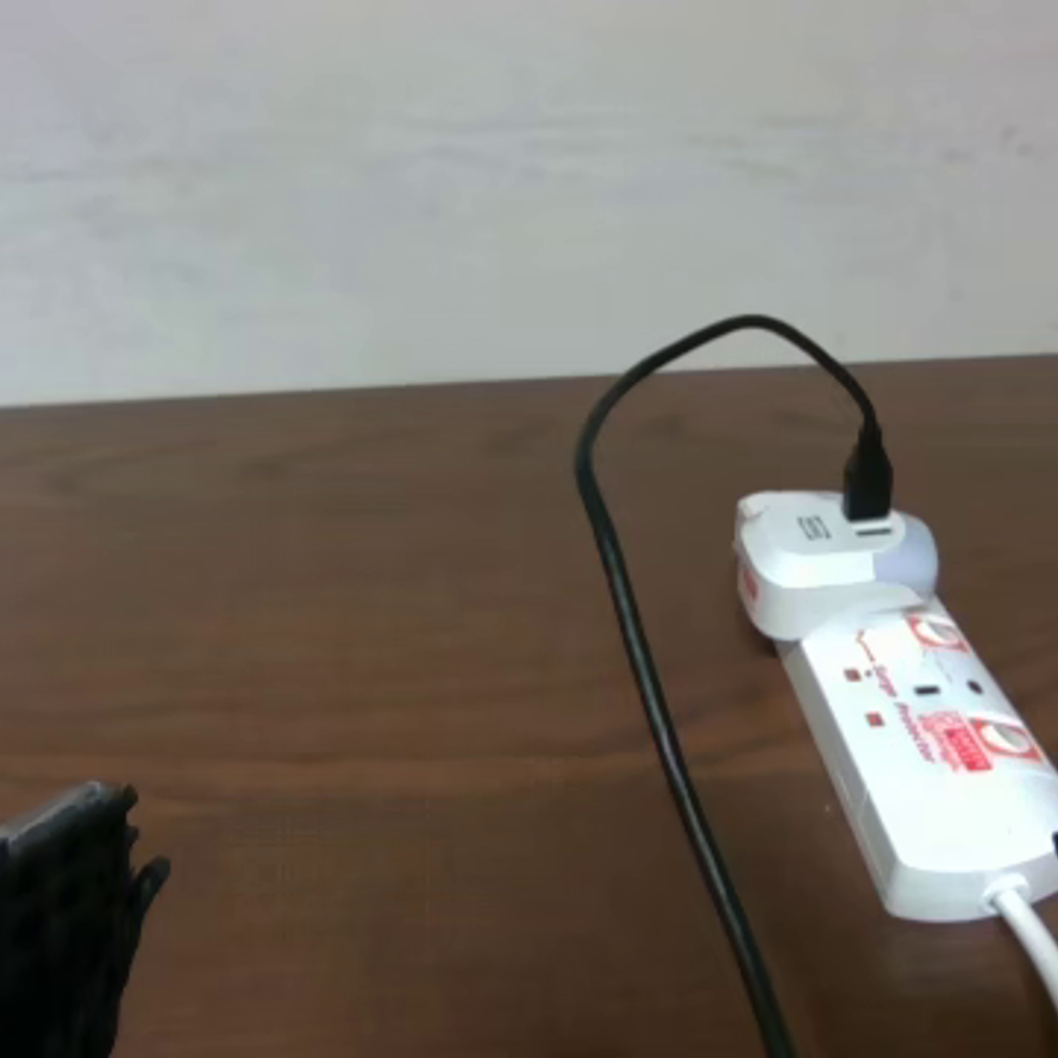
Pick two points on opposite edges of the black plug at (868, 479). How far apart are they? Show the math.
Actual size ~ 3.5 cm
Opposite edges: (868, 424), (868, 518)
Apparent size = 518 - 424 = 94 px
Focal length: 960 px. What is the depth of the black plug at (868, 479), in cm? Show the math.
Distance from the camera = focal length * actual size / apparent size = 960 * 3.5 / 94 = 35.7 cm
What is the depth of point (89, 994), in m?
0.087
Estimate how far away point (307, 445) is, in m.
0.544
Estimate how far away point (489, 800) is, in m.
0.315
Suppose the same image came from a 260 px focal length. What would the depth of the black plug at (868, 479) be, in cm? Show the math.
Distance from the camera = focal length * actual size / apparent size = 260 * 3.5 / 94 = 9.7 cm
